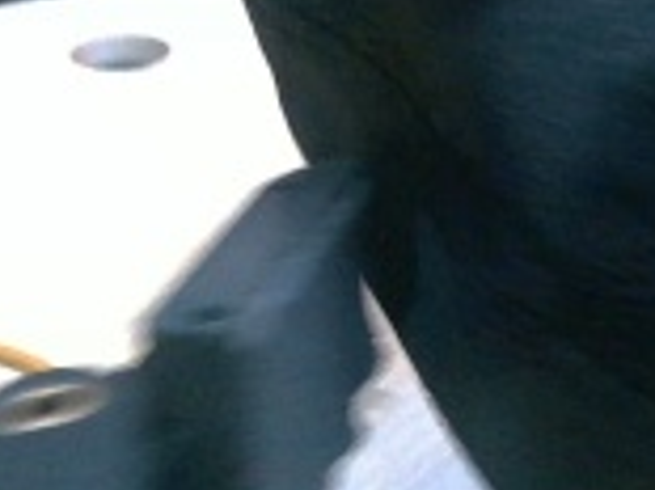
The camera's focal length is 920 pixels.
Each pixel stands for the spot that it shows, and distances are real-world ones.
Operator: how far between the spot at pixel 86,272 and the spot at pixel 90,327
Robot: I get 3.3 cm.
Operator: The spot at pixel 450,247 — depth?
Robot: Around 9.3 cm.
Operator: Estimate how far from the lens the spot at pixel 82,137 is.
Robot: Close to 44.6 cm.
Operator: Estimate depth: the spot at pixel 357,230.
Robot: It's roughly 9.1 cm from the lens.
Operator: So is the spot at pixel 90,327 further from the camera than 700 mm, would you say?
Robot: no
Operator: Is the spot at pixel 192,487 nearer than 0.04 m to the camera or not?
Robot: no
